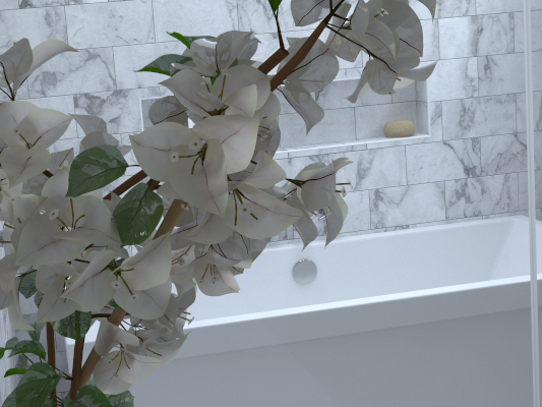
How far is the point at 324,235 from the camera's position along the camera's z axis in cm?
499

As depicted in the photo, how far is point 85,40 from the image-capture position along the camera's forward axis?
5456 millimetres

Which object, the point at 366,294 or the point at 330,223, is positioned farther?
the point at 366,294

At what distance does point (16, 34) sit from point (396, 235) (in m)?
2.62

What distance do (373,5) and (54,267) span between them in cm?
25

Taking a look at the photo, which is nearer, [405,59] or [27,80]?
[405,59]

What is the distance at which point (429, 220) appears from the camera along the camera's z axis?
16.2 ft

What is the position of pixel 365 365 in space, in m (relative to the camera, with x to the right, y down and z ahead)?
(0.41, 0.71, 4.06)

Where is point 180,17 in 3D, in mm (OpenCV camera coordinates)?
(-550, -1131, 5438)

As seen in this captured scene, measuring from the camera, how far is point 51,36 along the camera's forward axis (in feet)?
18.0

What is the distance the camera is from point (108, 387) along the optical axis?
0.62 metres

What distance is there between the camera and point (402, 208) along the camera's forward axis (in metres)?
4.99

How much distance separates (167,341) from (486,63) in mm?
4772

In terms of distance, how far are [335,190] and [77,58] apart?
16.9 ft

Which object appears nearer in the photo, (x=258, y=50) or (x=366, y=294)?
(x=366, y=294)

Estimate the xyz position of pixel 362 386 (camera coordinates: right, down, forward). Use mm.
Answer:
(395, 797, 4028)

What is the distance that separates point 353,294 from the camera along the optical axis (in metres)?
4.82

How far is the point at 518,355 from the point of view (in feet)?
13.0

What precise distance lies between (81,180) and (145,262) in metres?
0.07

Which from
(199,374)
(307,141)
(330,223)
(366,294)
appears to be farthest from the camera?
(307,141)

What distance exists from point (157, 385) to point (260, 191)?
388cm

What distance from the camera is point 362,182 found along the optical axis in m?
5.05

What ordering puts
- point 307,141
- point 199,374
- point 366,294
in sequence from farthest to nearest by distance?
1. point 307,141
2. point 366,294
3. point 199,374
